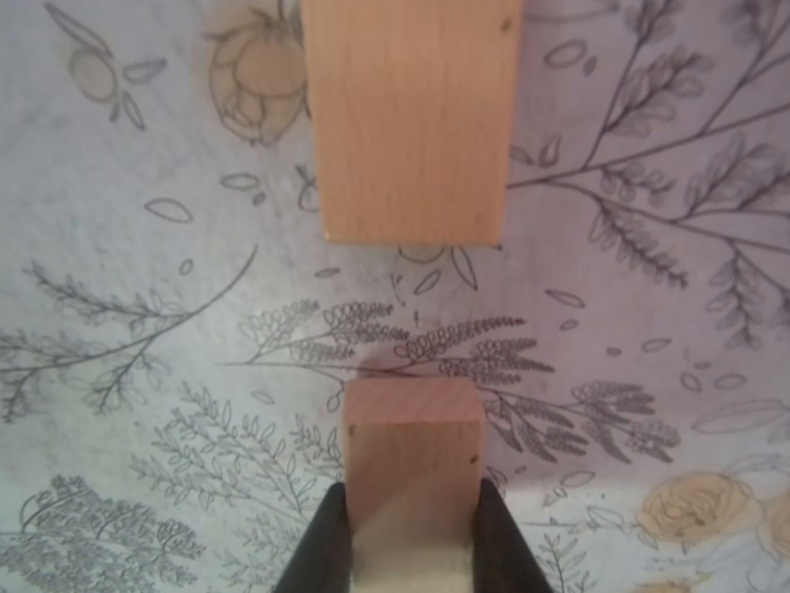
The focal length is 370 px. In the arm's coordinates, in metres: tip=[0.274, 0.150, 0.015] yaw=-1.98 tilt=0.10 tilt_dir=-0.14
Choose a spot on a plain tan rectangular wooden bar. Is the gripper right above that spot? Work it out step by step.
Plain tan rectangular wooden bar: pixel (413, 443)
Spot straight below the gripper: (411, 507)
Offset right in the picture ~ 0.001 m
Offset up in the picture ~ 0.028 m
Picture right, in the arm's axes = (cos(yaw), sin(yaw)) = (cos(-1.98), sin(-1.98)) = (-0.398, -0.917)
Picture up, in the arm's axes = (-sin(yaw), cos(yaw)) = (0.917, -0.398)
Move = offset right * picture right + offset up * picture up = 0.001 * (-0.398, -0.917) + 0.028 * (0.917, -0.398) = (0.025, -0.012) m
Target = tip + move = (0.274, 0.150) + (0.025, -0.012) = (0.299, 0.138) m
Distance to move = sqrt(0.025**2 + (-0.012)**2) = 0.028 m
Lined up (within 0.02 m)? 0.028 >= 0.02, so no
